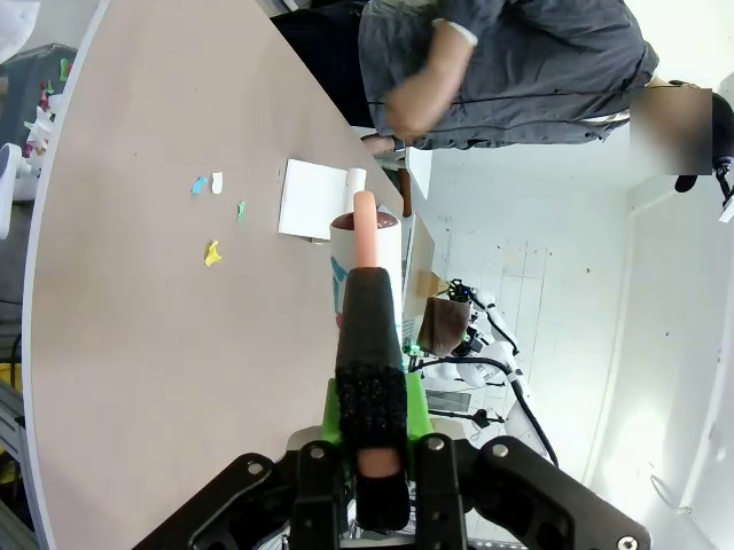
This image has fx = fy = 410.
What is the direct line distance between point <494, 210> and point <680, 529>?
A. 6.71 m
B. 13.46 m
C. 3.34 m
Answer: C
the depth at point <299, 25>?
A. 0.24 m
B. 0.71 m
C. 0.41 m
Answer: B
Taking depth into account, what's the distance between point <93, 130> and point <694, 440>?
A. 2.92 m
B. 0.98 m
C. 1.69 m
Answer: A
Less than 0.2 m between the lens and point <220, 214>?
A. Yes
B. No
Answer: B
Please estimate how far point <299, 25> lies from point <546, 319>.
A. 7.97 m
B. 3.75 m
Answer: B
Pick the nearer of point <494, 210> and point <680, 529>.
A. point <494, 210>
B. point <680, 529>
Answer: B
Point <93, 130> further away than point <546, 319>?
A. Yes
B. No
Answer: B
